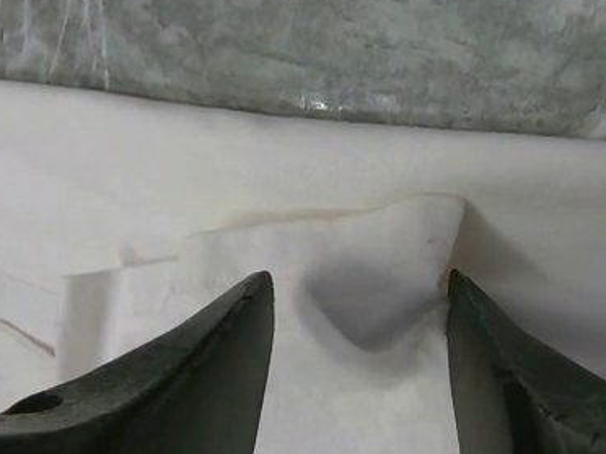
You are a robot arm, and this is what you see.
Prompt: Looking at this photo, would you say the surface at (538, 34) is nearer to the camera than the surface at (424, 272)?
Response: yes

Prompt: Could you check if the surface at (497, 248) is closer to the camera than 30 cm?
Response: yes

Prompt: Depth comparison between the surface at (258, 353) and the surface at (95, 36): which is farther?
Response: The surface at (95, 36), it's more distant.

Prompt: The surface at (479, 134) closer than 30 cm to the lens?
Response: yes

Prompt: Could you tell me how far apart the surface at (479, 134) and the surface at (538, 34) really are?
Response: I'd say 2.5 cm.

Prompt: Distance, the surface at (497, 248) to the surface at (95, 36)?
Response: It's about 15.6 cm.

